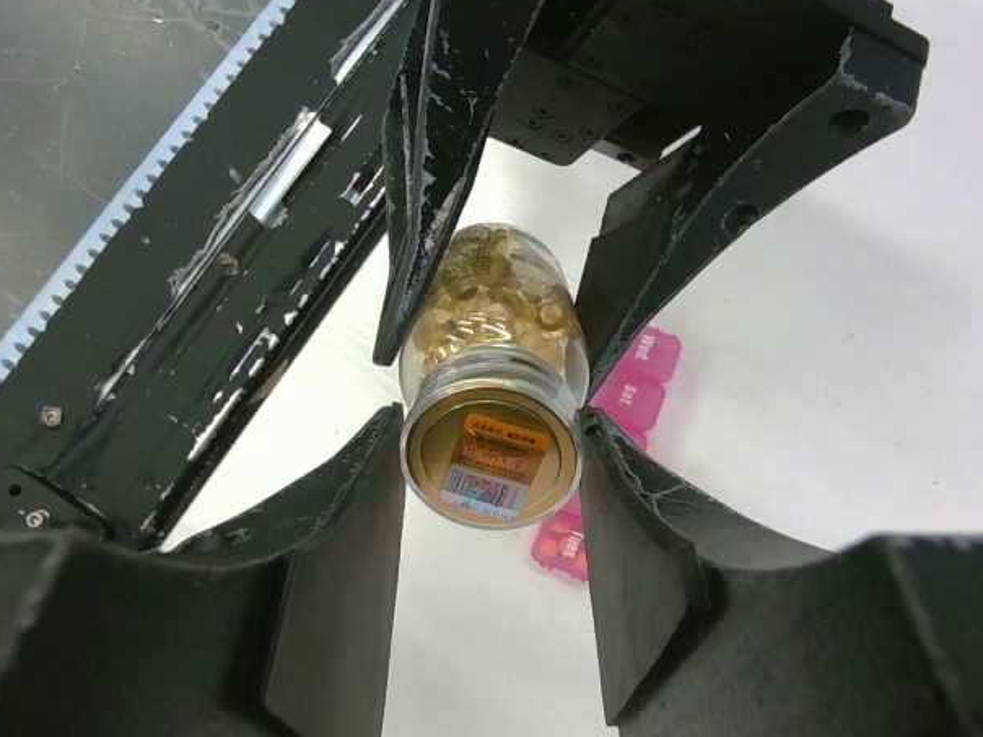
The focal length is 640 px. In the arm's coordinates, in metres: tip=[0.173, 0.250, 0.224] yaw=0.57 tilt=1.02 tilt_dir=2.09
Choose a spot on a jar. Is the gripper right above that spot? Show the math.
Jar: pixel (493, 370)
Going straight down, the gripper lands at: (495, 420)
Gap right in the image ≈ -0.002 m
Gap up in the image ≈ 0.011 m
Image right, in the arm's axes = (cos(yaw), sin(yaw)) = (cos(0.57), sin(0.57)) = (0.842, 0.540)
Image up, in the arm's axes = (-sin(yaw), cos(yaw)) = (-0.540, 0.842)
Move = gap right × image right + gap up × image up = -0.002 × (0.842, 0.540) + 0.011 × (-0.540, 0.842) = (-0.008, 0.008) m
New position = tip + move = (0.173, 0.250) + (-0.008, 0.008) = (0.165, 0.258) m
Length of the move = √((-0.008)² + 0.008²) = 0.011 m
Lined up (within 0.02 m)? 0.011 < 0.02, so yes
